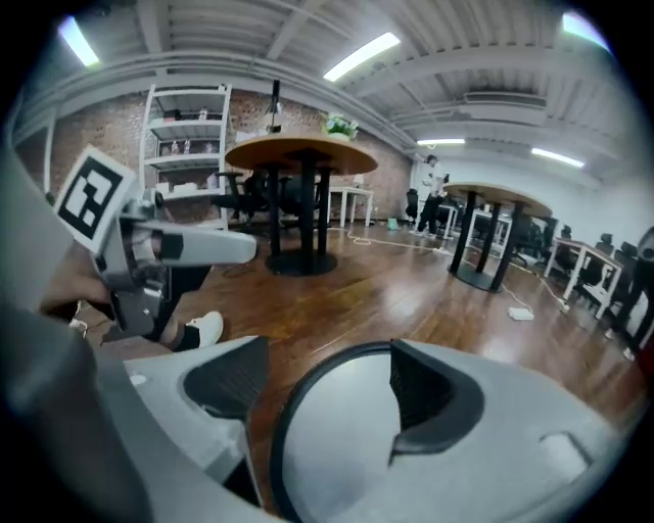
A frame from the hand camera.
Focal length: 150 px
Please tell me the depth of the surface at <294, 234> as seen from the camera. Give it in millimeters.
It's about 2027 mm away.
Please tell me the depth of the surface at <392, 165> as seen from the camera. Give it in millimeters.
It's about 4024 mm away.
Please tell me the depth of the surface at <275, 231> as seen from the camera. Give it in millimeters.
It's about 1154 mm away.
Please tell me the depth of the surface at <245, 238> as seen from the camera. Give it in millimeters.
It's about 115 mm away.
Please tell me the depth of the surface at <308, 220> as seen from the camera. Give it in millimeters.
It's about 847 mm away.
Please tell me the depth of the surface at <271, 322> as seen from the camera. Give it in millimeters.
It's about 583 mm away.
